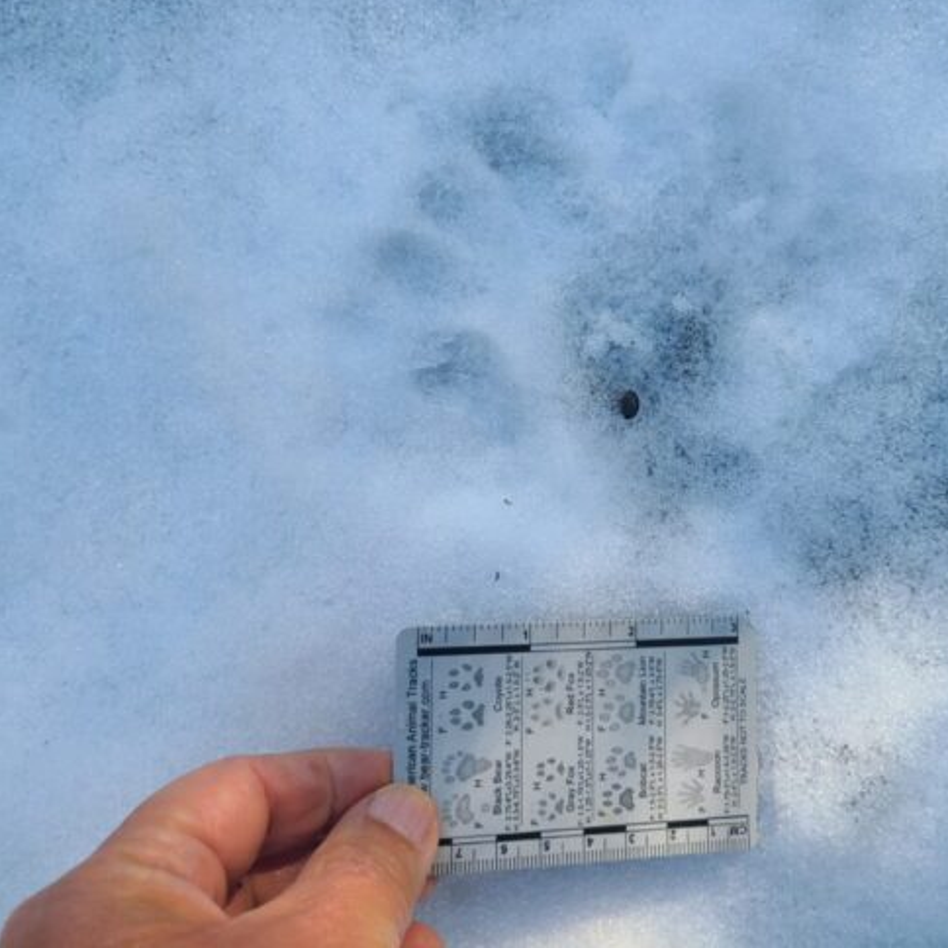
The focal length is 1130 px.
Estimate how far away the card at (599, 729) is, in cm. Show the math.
Endpoints: (396, 752), (759, 752)
Actual size ≈ 8.3 cm
Size in pixels = 759 - 396 = 363 px
Distance = focal length * actual size / size in pixels = 1130 * 8.3 / 363 = 25.8 cm
